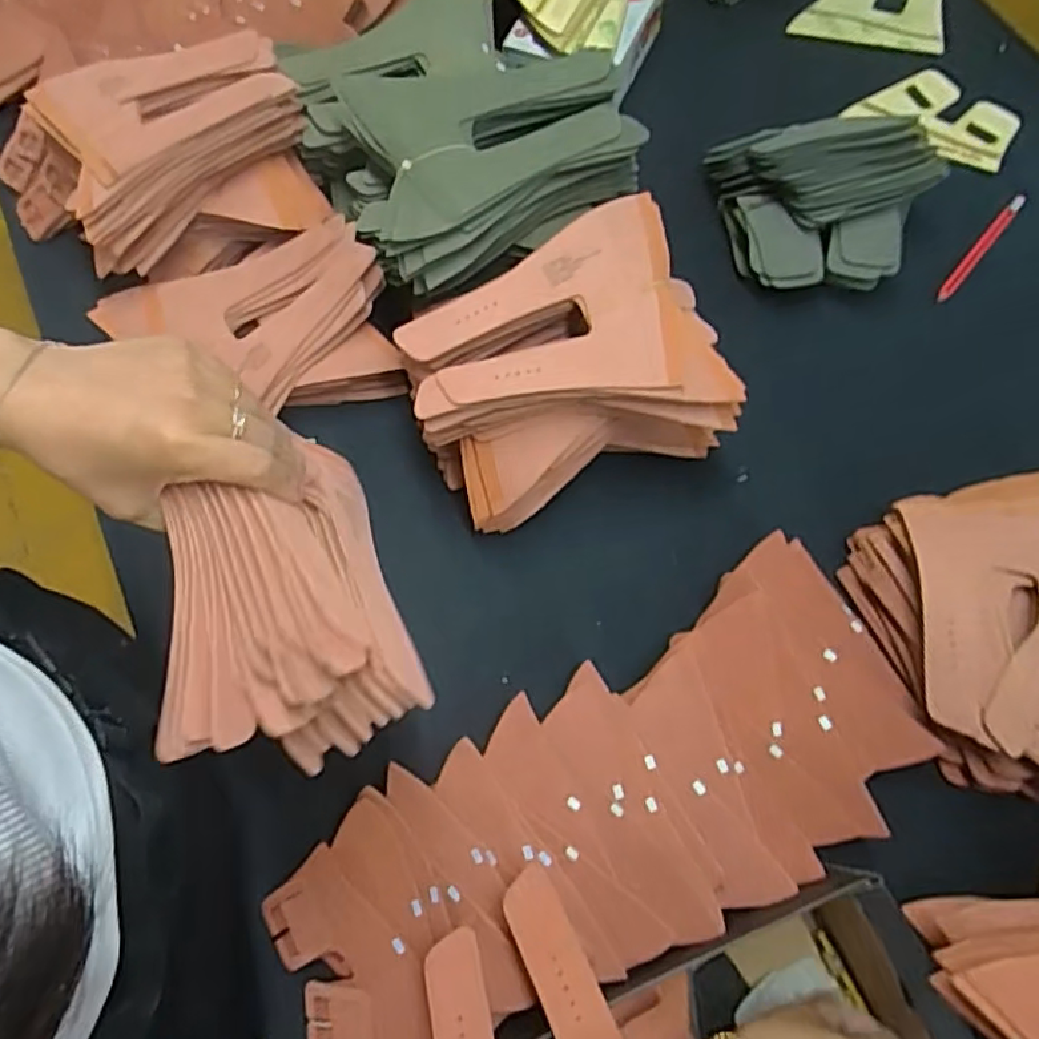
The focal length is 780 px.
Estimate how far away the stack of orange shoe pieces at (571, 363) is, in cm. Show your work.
Edge pixels: (420, 430), (695, 299)
Physical span parallel to the image plane ~ 22.3 cm
Apparent span = sqrt((695 - 420)**2 + (430 - 299)**2) = 305 px
Distance = focal length * physical span / apparent span = 780 * 22.3 / 305 = 57.0 cm
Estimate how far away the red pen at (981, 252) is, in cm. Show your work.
Edge pixels: (1024, 194), (937, 302)
Physical span parallel to the image plane ~ 12.4 cm
Apparent span = sqrt((1024 - 937)**2 + (302 - 194)**2) = 139 px
Distance = focal length * physical span / apparent span = 780 * 12.4 / 139 = 69.6 cm
